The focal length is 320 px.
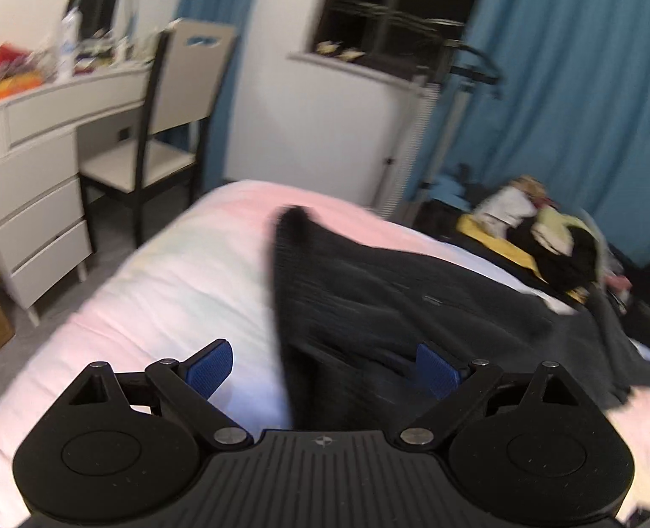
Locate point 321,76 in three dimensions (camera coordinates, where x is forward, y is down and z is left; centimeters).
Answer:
(132.2, -89.5, 1.4)

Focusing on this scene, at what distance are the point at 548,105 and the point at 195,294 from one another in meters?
1.550

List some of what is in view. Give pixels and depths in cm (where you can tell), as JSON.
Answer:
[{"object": "pink-white bed", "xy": [167, 281], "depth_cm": 31.4}, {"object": "white dresser", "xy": [35, 188]}, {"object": "garment steamer stand", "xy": [449, 134], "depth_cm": 99.9}, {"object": "chair", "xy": [158, 124], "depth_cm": 75.0}, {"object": "ribbed elastic waistband", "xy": [291, 274], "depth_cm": 31.2}]

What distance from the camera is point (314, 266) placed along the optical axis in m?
0.333

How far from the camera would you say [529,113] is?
1091 mm

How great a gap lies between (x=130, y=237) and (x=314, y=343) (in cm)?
133.0

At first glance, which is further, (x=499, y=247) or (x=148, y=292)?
(x=499, y=247)

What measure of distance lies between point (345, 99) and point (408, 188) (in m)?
0.542

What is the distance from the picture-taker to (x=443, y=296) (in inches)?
14.76

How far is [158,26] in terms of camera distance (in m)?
1.085

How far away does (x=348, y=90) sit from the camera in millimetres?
1331

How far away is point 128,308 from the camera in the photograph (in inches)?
10.89

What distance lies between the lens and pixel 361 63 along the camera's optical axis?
51.01 inches

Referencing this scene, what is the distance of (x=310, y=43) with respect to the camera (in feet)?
4.171

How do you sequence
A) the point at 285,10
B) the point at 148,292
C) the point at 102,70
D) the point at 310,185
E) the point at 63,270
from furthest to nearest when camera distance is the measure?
1. the point at 310,185
2. the point at 285,10
3. the point at 63,270
4. the point at 102,70
5. the point at 148,292

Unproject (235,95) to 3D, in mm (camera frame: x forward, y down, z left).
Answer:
(1456, -888, 470)

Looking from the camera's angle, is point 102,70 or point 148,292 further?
point 102,70

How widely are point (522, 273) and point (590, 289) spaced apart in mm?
415
